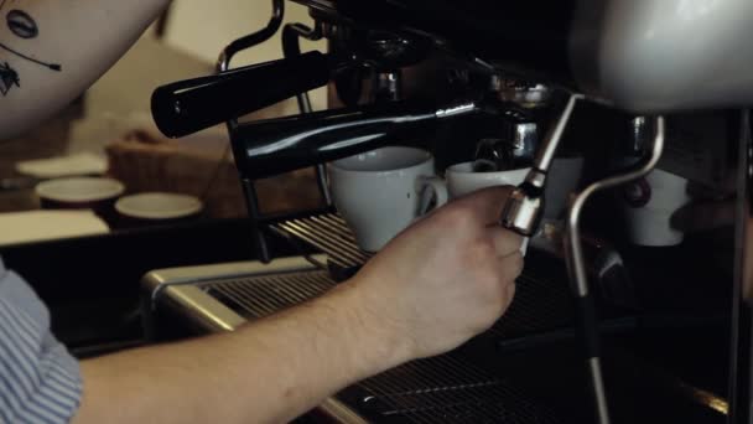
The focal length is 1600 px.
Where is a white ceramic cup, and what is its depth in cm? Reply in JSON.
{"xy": [379, 192], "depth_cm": 131.4}
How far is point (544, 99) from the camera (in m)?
1.126
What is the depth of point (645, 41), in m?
0.887
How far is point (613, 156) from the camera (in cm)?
119.2
